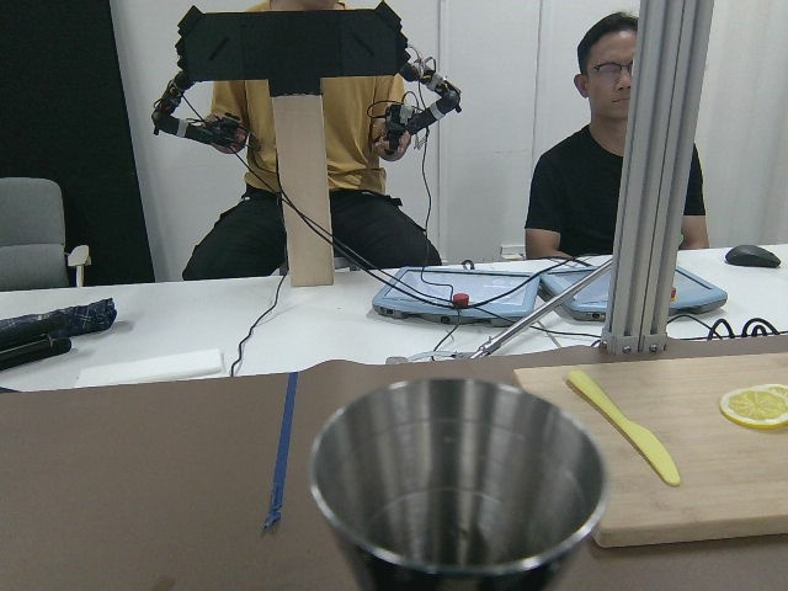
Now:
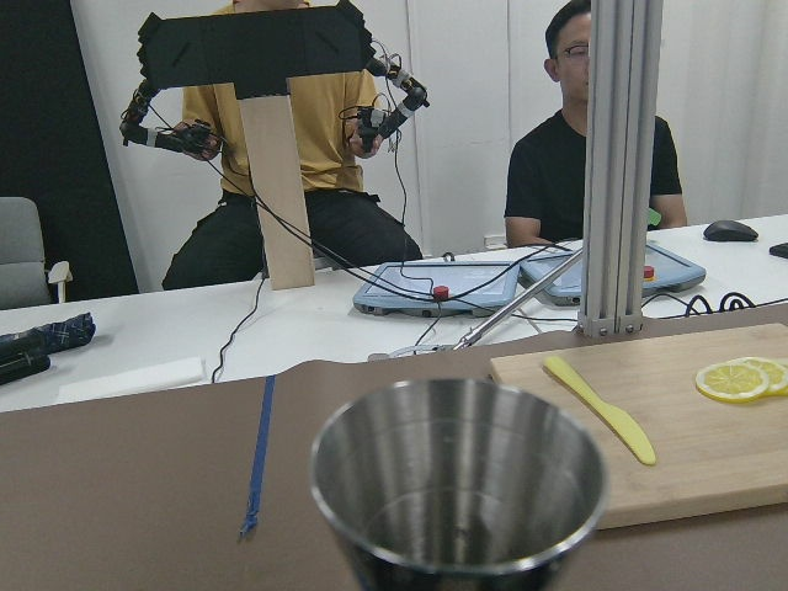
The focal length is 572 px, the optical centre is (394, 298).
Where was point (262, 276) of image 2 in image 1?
[282, 272]
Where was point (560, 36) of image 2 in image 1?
[591, 53]
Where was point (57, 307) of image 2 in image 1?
[78, 290]
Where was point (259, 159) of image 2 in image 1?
[287, 156]
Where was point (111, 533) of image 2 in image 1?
[135, 517]
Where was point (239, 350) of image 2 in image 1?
[258, 344]
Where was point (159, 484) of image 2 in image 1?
[182, 472]
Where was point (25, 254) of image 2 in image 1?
[46, 235]
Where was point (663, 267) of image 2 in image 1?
[683, 288]
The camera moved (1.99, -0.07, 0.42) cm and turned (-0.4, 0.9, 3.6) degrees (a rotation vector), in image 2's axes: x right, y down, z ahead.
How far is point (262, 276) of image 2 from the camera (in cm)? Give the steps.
Match in image 1: (282, 272)
Lens distortion: small
Corrected for the turn = (282, 272) rotated by (0.4, -0.9, -3.6) degrees = (271, 275)
Disparity in x = 271 - 262 = 9 px, too small to triangulate
Depth by eye ≈ 138.5 cm
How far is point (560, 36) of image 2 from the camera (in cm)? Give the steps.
Match in image 1: (591, 53)
Lens distortion: small
Corrected for the turn = (591, 53) rotated by (0.4, -0.9, -3.6) degrees = (566, 38)
Disparity in x = 566 - 560 = 6 px, too small to triangulate
Depth by eye ≈ 144.7 cm
